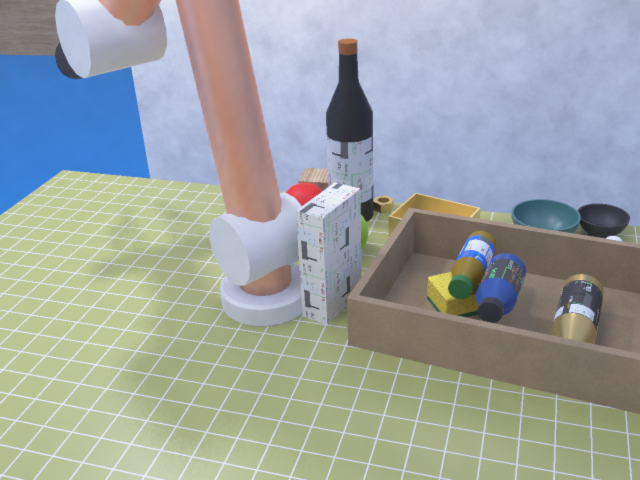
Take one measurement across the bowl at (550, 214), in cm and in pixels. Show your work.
Physical size ~ 10.5 cm
Endpoints: (512, 208), (579, 219)
Size in pixels = sqrt((579 - 512)**2 + (219 - 208)**2) = 68 px
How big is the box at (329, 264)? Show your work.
Physical size ~ 18.3 cm
Endpoints: (328, 187), (330, 321)
Size in pixels = sqrt((330 - 328)**2 + (321 - 187)**2) = 134 px
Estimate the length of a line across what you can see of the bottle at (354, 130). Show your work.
Physical size ~ 7.3 cm
Endpoints: (326, 130), (372, 130)
Size in pixels = 372 - 326 = 46 px
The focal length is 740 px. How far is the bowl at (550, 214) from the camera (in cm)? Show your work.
Depth = focal length * physical size / size in pixels = 740 * 10.5 / 68 = 114.3 cm
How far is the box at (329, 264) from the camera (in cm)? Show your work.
Depth = focal length * physical size / size in pixels = 740 * 18.3 / 134 = 101.1 cm
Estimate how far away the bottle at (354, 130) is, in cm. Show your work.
Depth = focal length * physical size / size in pixels = 740 * 7.3 / 46 = 117.4 cm
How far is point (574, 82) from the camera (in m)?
1.453
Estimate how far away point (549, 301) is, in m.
1.030
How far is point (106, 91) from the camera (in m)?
3.952
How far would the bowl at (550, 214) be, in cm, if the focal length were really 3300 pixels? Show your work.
Depth = focal length * physical size / size in pixels = 3300 * 10.5 / 68 = 509.6 cm
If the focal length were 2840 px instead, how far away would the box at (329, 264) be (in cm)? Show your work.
Depth = focal length * physical size / size in pixels = 2840 * 18.3 / 134 = 387.9 cm
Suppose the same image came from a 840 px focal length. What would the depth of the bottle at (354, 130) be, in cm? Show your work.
Depth = focal length * physical size / size in pixels = 840 * 7.3 / 46 = 133.3 cm
